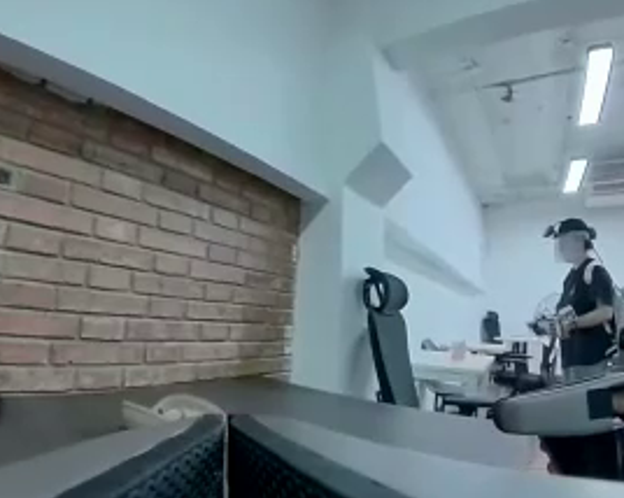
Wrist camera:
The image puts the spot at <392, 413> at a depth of 0.859 m.
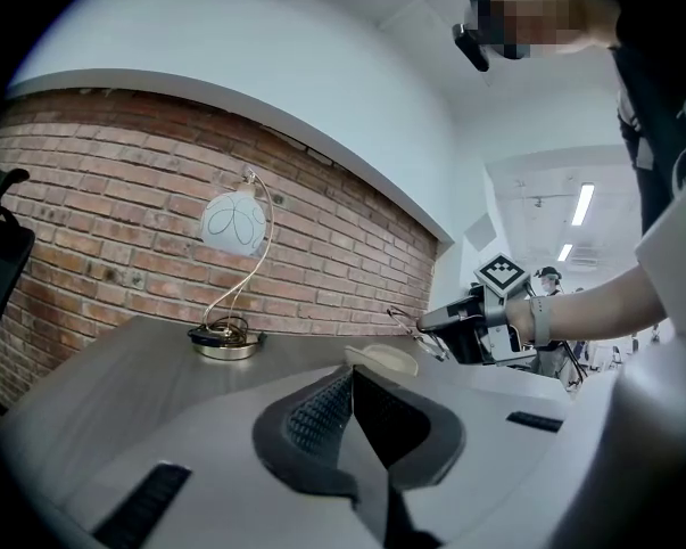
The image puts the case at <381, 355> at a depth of 0.420 m.
